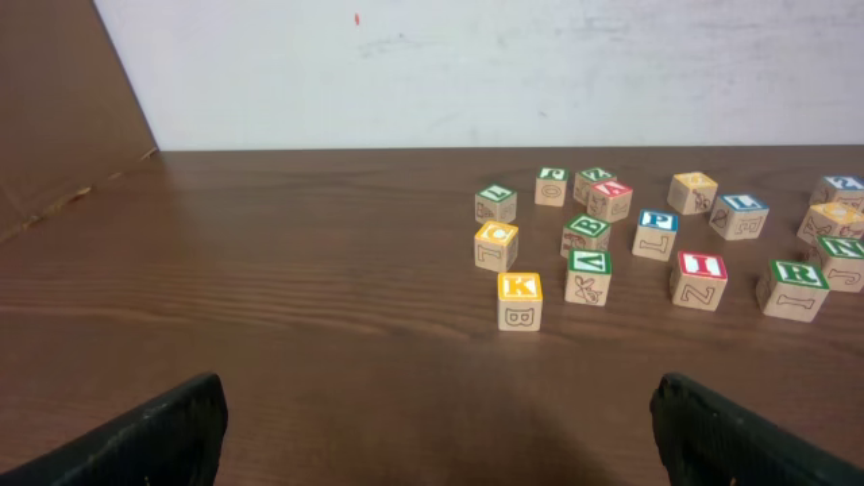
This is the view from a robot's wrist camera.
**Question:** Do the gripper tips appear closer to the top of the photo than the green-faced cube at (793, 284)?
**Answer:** No.

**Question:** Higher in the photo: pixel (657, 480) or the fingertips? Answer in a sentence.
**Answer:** In the photo, the fingertips appear higher than pixel (657, 480).

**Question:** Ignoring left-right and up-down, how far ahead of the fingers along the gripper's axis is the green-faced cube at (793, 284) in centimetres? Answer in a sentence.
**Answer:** It's 18.2 centimeters.

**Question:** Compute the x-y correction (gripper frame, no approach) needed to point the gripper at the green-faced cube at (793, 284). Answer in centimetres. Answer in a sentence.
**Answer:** The gripper should go 24.3 centimeters to the right and 8.2 centimeters down.

